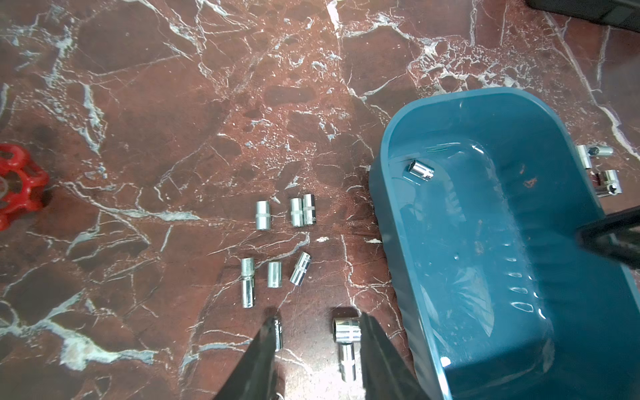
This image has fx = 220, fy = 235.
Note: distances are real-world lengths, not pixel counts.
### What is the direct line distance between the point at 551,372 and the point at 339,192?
approx 9.1 inches

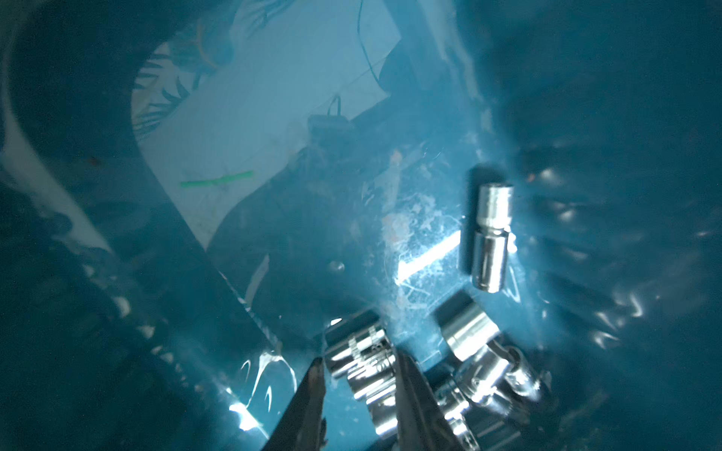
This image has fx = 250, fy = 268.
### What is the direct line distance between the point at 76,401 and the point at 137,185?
approx 2.4 inches

